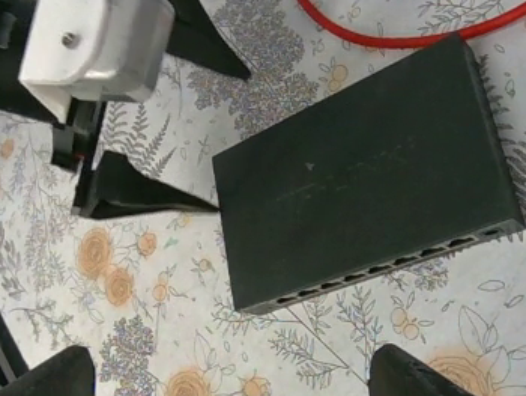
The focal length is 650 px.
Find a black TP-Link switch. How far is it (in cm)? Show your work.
Location: (367, 187)
Edge pixels: (221, 219), (494, 131)
Apparent span = √((494 − 221)² + (219 − 131)²) = 287 px
Physical span ≈ 15.9 cm
Distance = focal length × physical span / apparent span = 650 × 15.9 / 287 = 36.0 cm
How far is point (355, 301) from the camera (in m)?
0.357
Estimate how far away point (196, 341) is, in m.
0.423
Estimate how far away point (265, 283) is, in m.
0.364
